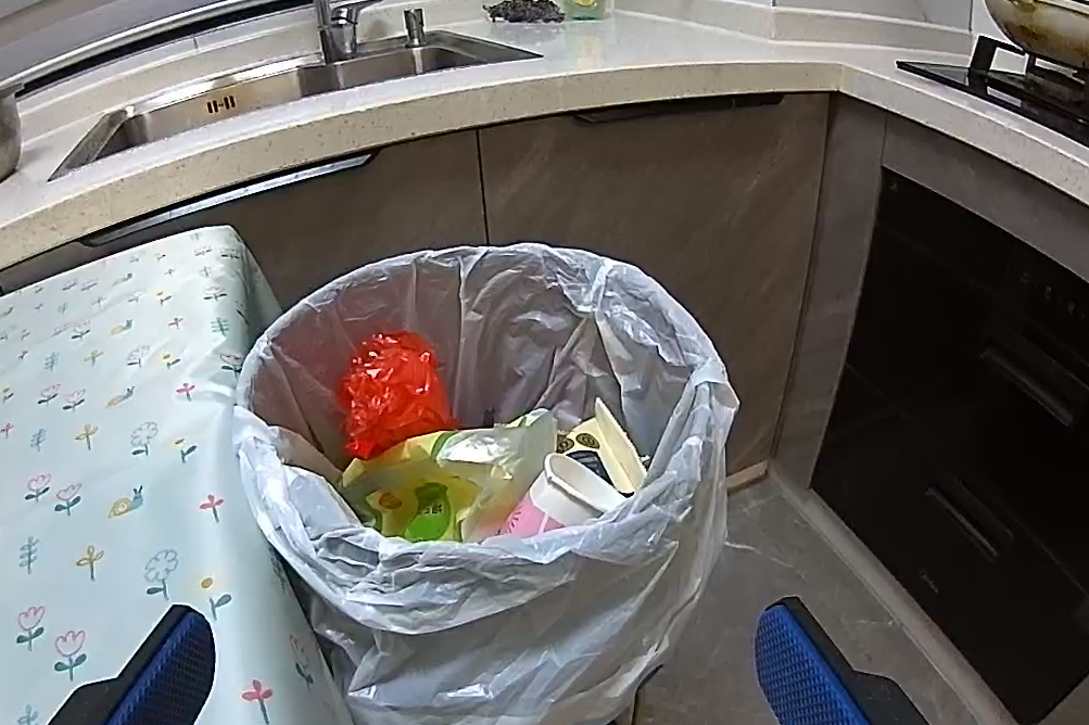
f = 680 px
For a 10 cm opening, is the red bag narrow enough? (Y/N)
Y

Which object, the red bag or the trash bin, has more distance to the camera?
The red bag sits farther back.

In three-dimensional space, how far apart are the trash bin at (484, 657) and the red bag at (388, 393)? (Unit: cm) Roughly is fine.
Roughly 17 cm.

